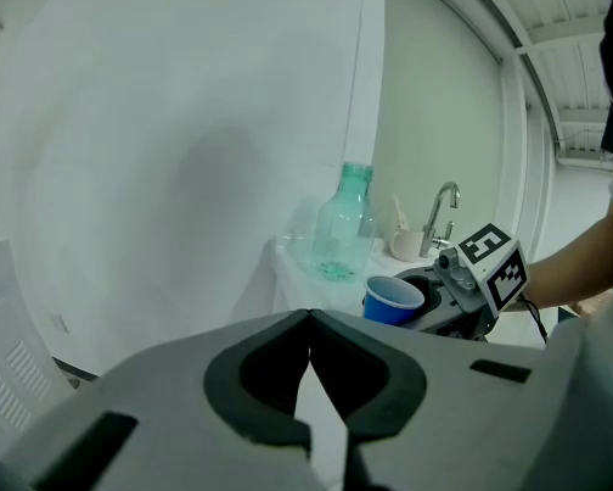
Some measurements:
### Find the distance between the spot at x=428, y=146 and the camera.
Approx. 0.664 meters.

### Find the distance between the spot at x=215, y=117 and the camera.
Approx. 0.331 meters.

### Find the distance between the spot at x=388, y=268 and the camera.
Approx. 0.475 meters.

